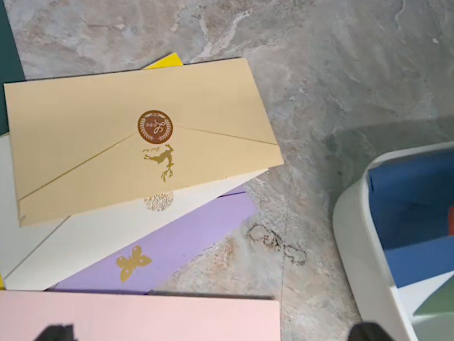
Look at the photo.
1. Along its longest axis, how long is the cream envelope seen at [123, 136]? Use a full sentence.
At its longest, the cream envelope seen at [123, 136] measures roughly 219 mm.
